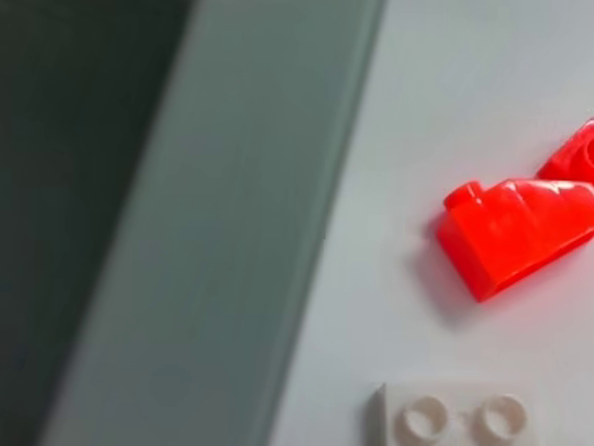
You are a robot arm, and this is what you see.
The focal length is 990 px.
closer to camera: the bin wall seen at (241, 230) or the white block seen at (454, 428)?
Answer:
bin wall
Give me the range from the camera to the red block seen at (519, 230). Report lengths in cm. No need to be exact. Digits only.
Answer:
21
I'm wondering how far the white block seen at (454, 428) is from the red block seen at (519, 230). Report lengths in cm. No need to be exact. Digits only.
Answer:
4
Next, the distance between the surface at (176, 435) and the bin wall seen at (241, 230). Report lengths in cm. No need to be exact. Digits only.
Answer:
1
Quick one: depth of the surface at (176, 435) (cm)? No need to be exact. Digits only.
Answer:
5
